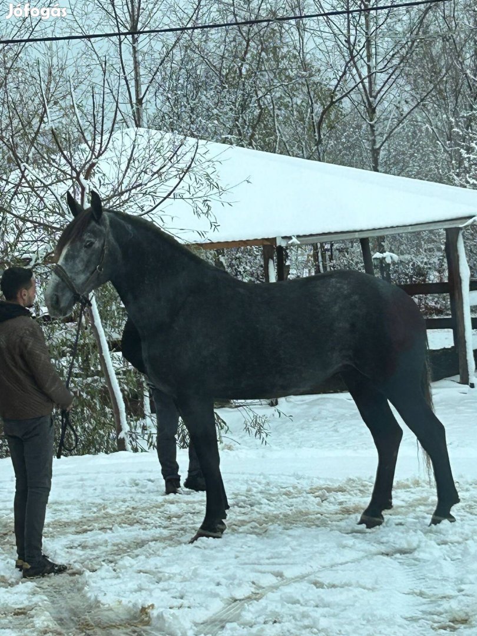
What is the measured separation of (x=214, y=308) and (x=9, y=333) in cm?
131

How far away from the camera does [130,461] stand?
7375 mm

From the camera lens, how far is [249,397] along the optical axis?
4844 millimetres

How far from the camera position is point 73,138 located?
10719 mm

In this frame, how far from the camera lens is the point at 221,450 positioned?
7.90 metres

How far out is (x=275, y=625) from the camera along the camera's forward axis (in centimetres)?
319

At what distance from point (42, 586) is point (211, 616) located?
1.12 meters

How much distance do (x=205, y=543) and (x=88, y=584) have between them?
0.87m

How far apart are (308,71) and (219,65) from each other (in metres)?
2.79

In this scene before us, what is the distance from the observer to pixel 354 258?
2502 cm

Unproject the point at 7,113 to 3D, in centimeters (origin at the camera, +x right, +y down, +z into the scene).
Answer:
(-337, -298, 1052)

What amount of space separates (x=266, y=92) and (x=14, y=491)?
16684mm

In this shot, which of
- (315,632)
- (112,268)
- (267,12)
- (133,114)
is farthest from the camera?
(267,12)

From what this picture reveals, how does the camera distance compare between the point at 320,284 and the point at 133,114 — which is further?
the point at 133,114

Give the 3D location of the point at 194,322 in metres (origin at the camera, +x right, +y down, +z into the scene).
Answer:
(-0.29, 0.03, 4.68)

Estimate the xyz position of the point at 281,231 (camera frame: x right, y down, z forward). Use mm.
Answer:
(693, -1401, 11695)

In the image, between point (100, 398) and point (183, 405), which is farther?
point (100, 398)

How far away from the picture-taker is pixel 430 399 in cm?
505

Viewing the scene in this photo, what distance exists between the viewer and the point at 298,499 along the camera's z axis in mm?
5496

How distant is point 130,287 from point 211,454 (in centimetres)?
121

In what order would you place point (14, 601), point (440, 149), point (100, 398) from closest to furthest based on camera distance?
point (14, 601) < point (100, 398) < point (440, 149)

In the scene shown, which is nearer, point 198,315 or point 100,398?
point 198,315

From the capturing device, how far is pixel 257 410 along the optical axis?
40.0ft
